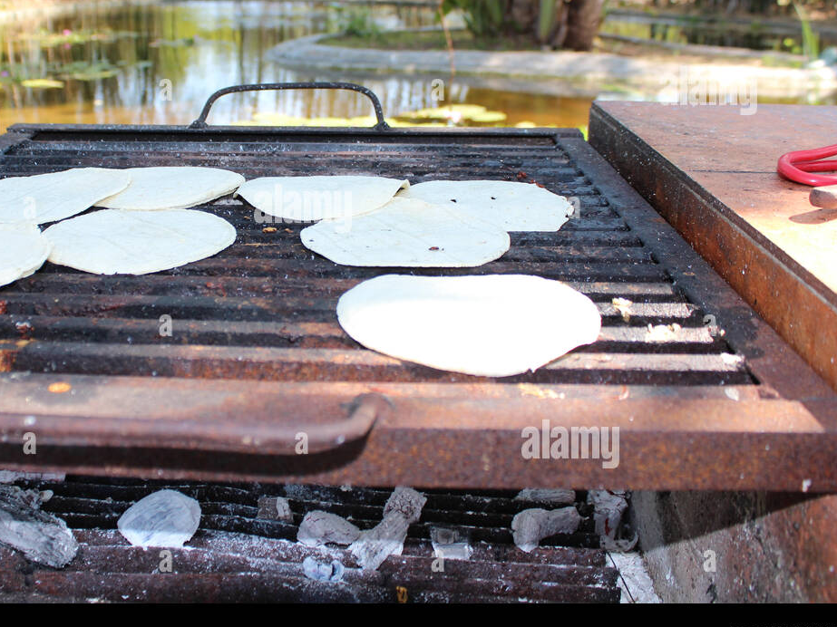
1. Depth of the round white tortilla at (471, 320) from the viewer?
around 20.3 in
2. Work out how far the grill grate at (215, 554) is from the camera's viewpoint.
around 24.9 in
